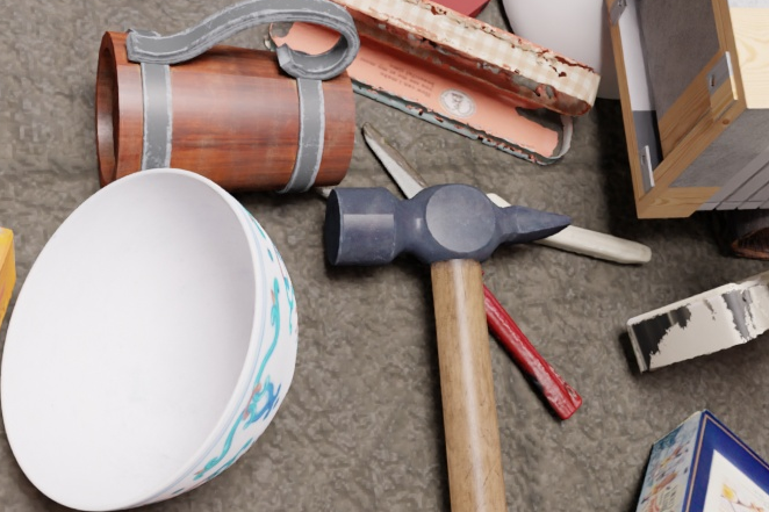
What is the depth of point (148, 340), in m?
0.433
